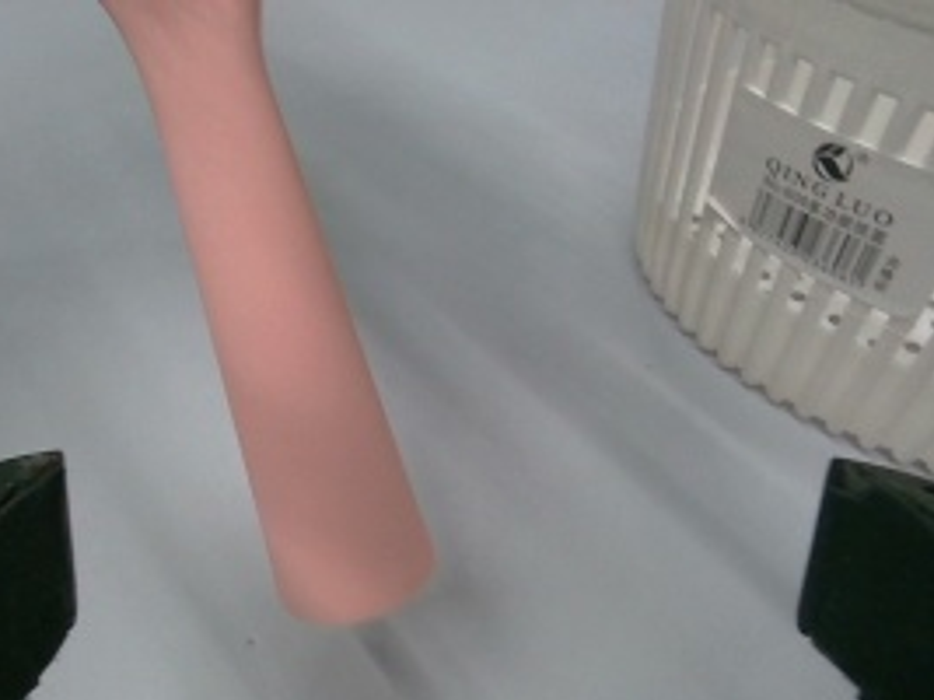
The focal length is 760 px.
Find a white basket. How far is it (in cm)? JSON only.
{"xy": [928, 96], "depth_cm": 12.4}
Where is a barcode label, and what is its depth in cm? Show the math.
Location: (806, 229)
Edge pixels: (757, 201), (872, 267)
Size in the image = √((872 - 757)² + (267 - 201)²) = 133 px
True size ≈ 2.6 cm
Distance from the camera = focal length × true size / size in the image = 760 × 2.6 / 133 = 14.9 cm
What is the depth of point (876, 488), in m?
0.080
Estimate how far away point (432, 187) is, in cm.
26.3
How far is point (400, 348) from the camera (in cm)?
21.7
